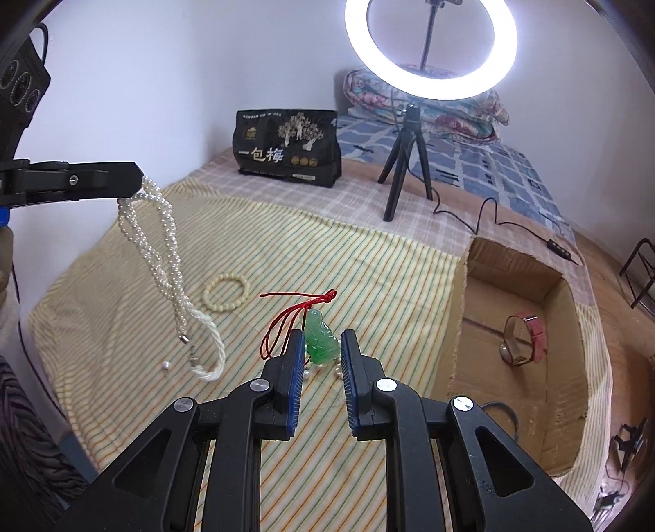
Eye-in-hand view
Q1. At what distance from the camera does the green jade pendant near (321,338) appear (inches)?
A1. 4.8 in

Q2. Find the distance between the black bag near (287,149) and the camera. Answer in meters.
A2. 0.452 m

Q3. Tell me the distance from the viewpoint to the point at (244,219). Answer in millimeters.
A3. 391 mm

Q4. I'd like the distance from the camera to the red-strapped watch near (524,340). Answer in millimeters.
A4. 226 mm

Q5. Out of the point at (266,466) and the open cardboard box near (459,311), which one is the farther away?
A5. the open cardboard box near (459,311)

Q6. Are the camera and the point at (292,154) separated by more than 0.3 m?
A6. yes

